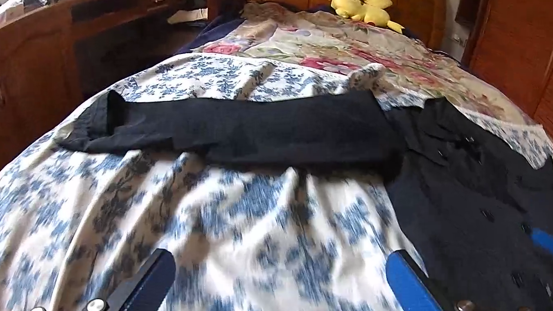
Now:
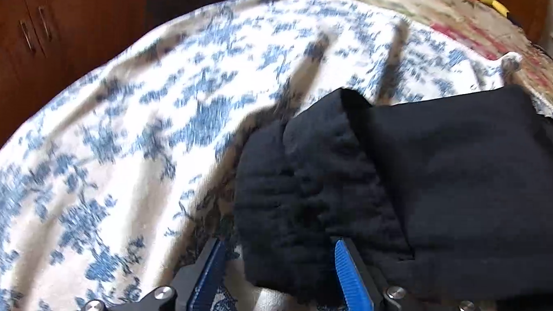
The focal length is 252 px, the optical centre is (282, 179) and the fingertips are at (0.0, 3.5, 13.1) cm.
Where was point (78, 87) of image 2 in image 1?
[39, 143]
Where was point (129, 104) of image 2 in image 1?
[71, 153]
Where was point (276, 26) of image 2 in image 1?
[164, 91]
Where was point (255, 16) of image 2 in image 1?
[152, 84]
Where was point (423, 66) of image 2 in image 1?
[268, 98]
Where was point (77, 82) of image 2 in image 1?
[38, 141]
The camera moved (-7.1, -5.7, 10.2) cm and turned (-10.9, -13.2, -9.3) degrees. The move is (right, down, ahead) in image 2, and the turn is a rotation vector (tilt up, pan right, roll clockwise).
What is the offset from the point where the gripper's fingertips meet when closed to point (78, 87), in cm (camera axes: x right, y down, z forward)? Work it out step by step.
In image 1: (39, 143)
Lens distortion: too large to triangulate
Depth by eye ~ 15.0 cm
Right of the camera ~ -17.3 cm
Down from the camera ~ -7.8 cm
From the fingertips = (right, down, depth) - fingertips = (-17.3, -7.8, 15.0) - (0.0, 3.5, 13.1) = (-17.3, -11.3, 1.9) cm
If I closed now, would that point be between the fingertips? no
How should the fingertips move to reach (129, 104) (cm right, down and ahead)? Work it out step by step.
In image 1: (71, 153)
Lens distortion: too large to triangulate
Depth by eye ~ 14.3 cm
Right of the camera ~ -10.5 cm
Down from the camera ~ -5.1 cm
From the fingertips = (right, down, depth) - fingertips = (-10.5, -5.1, 14.3) - (0.0, 3.5, 13.1) = (-10.5, -8.6, 1.2) cm
If I closed now, would that point be between the fingertips? no
